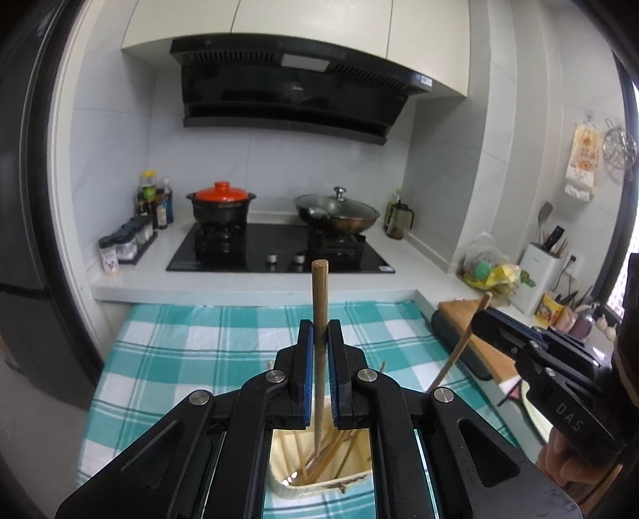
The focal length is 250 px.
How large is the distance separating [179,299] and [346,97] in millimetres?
901

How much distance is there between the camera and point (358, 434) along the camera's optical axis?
32.7cm

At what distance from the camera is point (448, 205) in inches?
34.49

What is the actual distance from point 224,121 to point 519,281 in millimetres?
1301

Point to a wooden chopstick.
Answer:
(320,288)

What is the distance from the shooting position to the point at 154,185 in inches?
31.84

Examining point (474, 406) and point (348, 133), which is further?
point (348, 133)

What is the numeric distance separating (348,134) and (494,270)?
79.7 cm

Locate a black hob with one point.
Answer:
(280, 252)

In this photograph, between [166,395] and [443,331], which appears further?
[443,331]

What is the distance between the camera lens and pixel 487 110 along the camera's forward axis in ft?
1.956

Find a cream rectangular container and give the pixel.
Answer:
(316, 485)

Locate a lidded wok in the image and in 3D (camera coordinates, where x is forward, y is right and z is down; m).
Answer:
(338, 212), at (0.792, 0.067, -0.170)

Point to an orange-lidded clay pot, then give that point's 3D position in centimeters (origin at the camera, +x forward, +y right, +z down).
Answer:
(222,204), at (72.1, -29.9, -18.9)

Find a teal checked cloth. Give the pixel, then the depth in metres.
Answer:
[200, 351], 0.477 metres

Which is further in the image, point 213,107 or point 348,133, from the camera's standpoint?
point 348,133

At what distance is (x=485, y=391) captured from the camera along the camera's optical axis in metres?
0.427

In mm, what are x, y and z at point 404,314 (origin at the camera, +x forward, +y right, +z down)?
(711, 265, 154)

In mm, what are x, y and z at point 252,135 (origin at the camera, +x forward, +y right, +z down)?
(935, -279, -557)

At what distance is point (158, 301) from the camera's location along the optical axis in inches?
22.32

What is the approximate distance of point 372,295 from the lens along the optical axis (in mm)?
723

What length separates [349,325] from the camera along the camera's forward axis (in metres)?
0.641

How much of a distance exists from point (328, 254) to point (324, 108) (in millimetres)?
575
